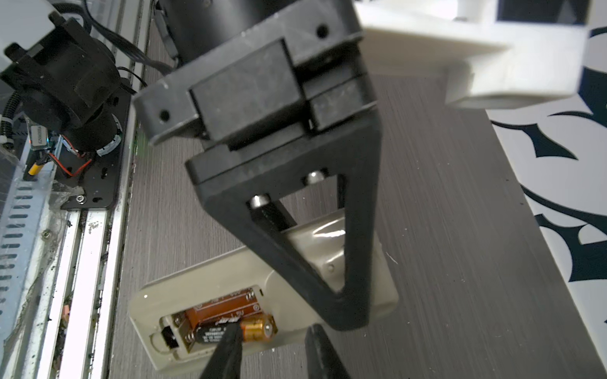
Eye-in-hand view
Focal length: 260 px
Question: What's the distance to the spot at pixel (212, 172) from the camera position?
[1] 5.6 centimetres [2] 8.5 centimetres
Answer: [2] 8.5 centimetres

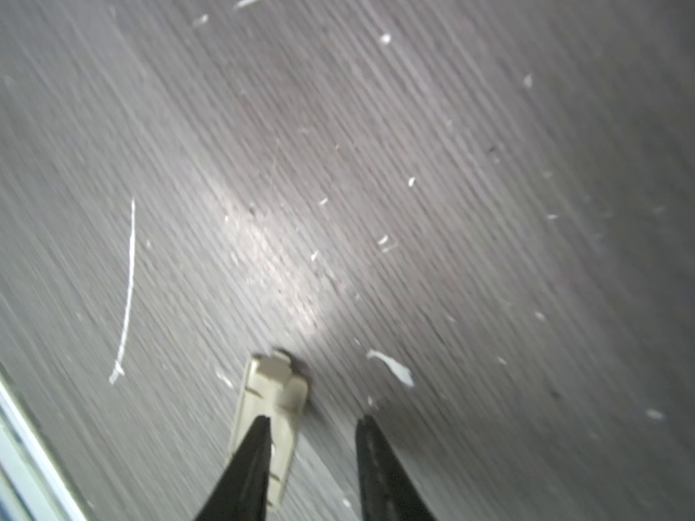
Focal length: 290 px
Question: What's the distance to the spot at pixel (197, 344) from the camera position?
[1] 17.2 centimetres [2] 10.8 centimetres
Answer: [2] 10.8 centimetres

